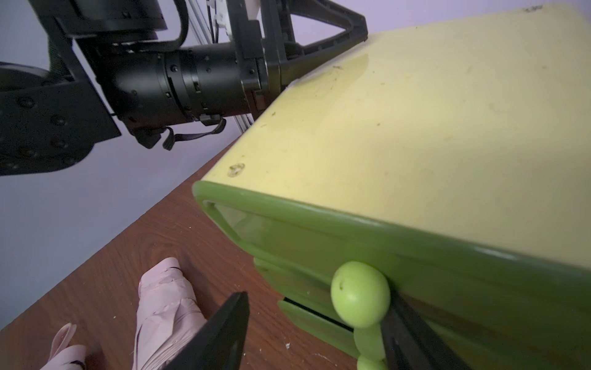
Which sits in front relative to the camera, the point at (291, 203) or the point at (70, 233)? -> the point at (291, 203)
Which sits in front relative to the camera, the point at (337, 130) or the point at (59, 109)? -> the point at (337, 130)
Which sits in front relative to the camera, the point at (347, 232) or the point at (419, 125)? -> the point at (347, 232)
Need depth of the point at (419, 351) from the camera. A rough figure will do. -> 6 centimetres
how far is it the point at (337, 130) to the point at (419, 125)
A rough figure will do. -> 4 centimetres
